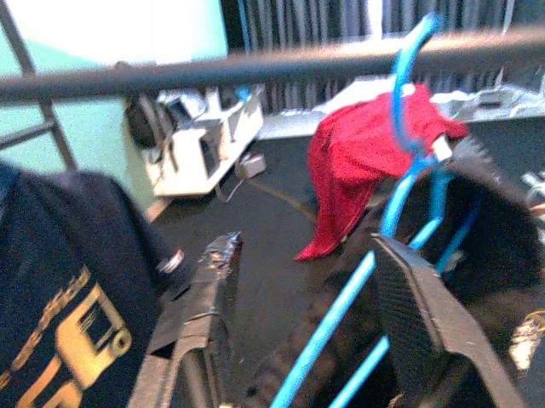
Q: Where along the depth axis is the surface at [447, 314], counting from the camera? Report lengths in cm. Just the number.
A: 7.3
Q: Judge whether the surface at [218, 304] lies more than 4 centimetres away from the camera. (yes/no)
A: yes
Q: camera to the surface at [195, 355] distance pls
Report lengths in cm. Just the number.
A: 6.8
